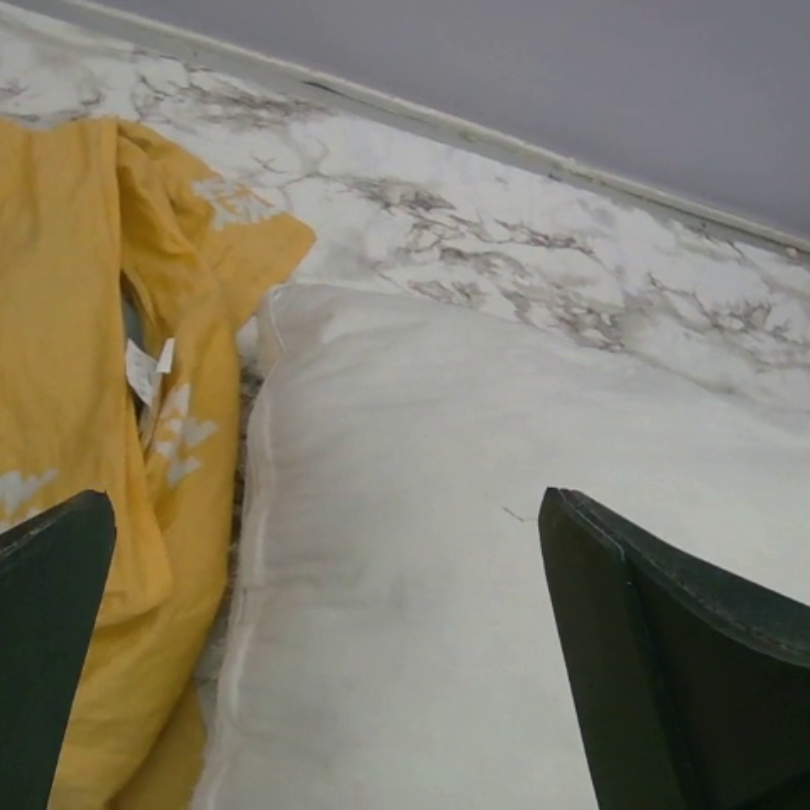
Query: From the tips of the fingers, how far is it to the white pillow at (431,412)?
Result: 222 mm
